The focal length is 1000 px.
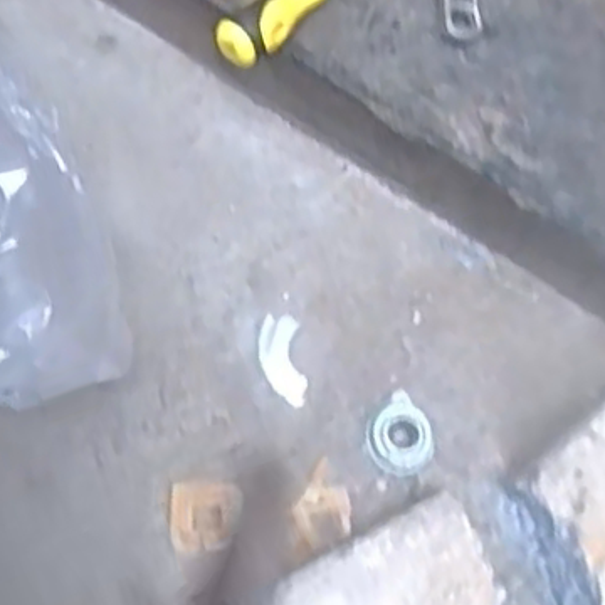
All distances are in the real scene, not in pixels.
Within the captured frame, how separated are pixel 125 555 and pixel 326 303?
192mm

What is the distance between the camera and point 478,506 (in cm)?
60.3

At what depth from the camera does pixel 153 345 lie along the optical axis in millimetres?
606

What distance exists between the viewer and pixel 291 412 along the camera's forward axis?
60.5 cm

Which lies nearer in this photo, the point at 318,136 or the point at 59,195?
the point at 59,195

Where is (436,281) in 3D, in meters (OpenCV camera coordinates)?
(0.084, -0.014, 0.641)

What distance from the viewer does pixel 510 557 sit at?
59.7 cm

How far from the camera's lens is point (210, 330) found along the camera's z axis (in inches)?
24.22

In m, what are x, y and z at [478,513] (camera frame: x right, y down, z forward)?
(0.102, 0.122, 0.602)

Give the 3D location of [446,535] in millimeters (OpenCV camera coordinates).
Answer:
(76, 124, 552)

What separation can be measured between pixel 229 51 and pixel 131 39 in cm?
15.0

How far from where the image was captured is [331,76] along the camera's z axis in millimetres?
575

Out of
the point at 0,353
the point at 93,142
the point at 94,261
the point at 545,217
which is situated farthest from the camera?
the point at 93,142

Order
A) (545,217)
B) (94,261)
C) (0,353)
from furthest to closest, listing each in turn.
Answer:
(545,217), (94,261), (0,353)

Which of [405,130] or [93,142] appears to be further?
[93,142]

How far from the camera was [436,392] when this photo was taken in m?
0.620

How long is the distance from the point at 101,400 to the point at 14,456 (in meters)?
0.060

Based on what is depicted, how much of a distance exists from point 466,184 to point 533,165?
0.039m

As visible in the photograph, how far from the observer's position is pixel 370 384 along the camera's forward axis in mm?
617

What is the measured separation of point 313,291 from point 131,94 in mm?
179

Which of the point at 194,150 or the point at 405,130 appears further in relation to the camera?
the point at 194,150

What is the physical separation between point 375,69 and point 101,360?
22.8 centimetres

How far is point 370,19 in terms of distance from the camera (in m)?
0.582
